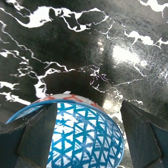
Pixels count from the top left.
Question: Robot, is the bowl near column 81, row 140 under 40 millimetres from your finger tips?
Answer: No

